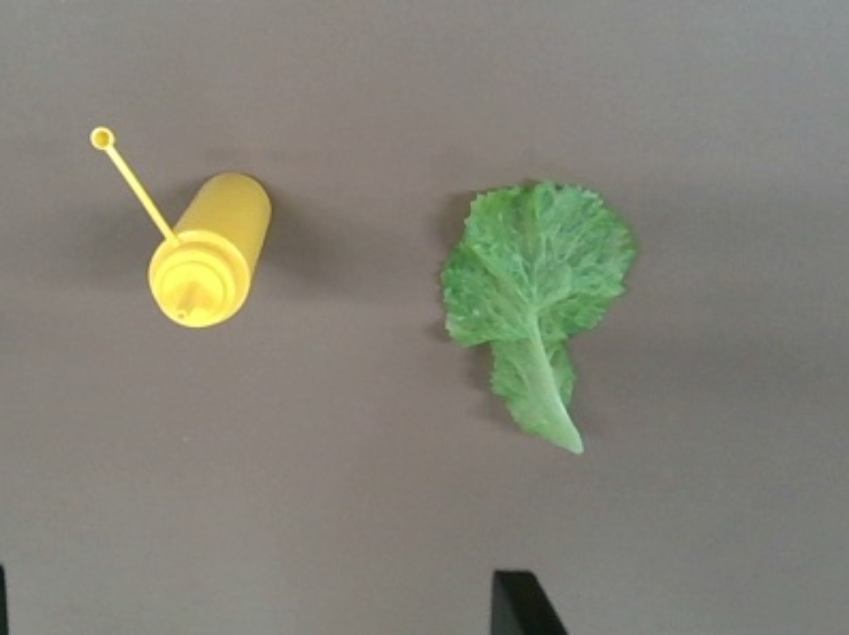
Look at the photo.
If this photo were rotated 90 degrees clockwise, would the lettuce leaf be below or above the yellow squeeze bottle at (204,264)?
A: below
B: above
A
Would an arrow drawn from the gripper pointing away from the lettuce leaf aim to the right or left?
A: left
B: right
A
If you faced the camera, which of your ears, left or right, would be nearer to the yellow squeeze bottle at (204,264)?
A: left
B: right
B
